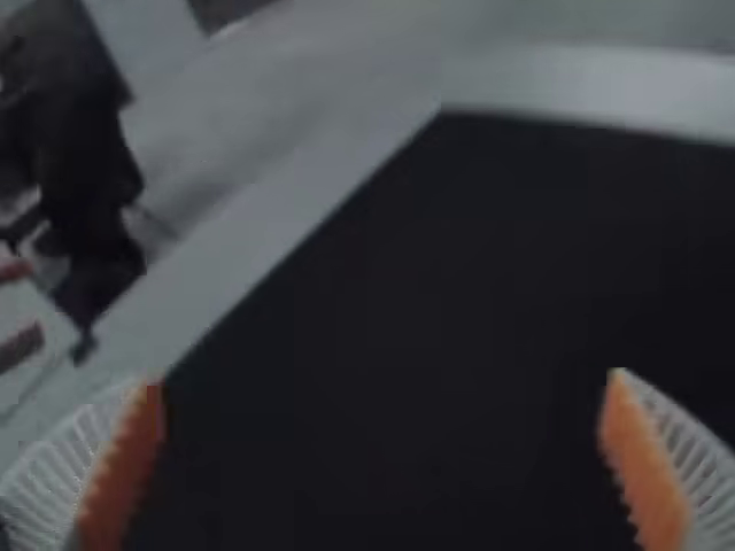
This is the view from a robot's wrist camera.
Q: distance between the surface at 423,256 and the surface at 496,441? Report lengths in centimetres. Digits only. 24
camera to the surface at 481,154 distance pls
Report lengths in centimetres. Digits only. 75
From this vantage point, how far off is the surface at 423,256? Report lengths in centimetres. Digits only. 63
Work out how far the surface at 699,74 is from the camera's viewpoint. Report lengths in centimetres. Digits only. 74
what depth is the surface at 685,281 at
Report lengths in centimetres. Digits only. 49
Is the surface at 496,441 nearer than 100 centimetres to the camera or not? Yep
